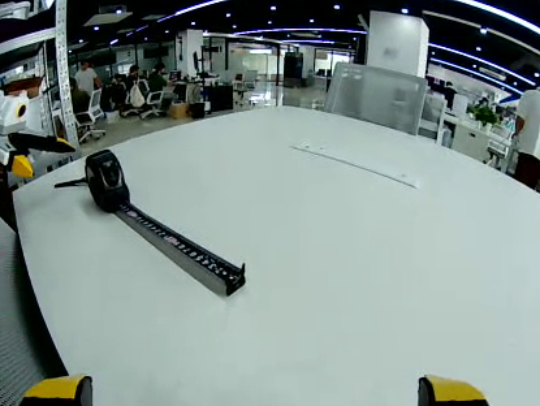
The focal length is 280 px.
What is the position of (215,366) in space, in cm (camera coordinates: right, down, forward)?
(-3.9, 11.9, 17.4)

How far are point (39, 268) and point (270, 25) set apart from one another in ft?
23.693

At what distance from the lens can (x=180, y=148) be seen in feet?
2.101

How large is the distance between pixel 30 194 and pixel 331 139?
77.4 centimetres

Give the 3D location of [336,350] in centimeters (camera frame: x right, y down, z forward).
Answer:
(5.5, 11.4, 19.1)

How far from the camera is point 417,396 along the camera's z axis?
0.150 meters

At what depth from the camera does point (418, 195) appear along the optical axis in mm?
472

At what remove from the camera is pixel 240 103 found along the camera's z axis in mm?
5008

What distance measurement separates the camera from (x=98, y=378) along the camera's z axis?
148 millimetres

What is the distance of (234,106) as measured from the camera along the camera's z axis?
4.902 metres

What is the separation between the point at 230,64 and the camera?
223.77 inches

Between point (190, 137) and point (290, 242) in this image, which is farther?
point (190, 137)

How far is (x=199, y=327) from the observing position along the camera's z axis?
0.205m

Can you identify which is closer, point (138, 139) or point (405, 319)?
point (405, 319)

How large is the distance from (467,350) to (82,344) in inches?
13.86

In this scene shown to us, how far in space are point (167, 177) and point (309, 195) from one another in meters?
0.255

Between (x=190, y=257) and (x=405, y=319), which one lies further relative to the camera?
(x=190, y=257)

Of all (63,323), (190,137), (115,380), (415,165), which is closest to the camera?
(115,380)

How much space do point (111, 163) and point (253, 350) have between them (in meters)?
0.328

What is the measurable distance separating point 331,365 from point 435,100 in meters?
3.176

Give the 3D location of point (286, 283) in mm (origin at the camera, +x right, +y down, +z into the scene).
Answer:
(17, 77, 258)

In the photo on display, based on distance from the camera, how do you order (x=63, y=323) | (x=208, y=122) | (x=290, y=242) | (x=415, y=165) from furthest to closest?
(x=208, y=122) > (x=415, y=165) > (x=290, y=242) > (x=63, y=323)

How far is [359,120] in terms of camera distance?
3.725ft
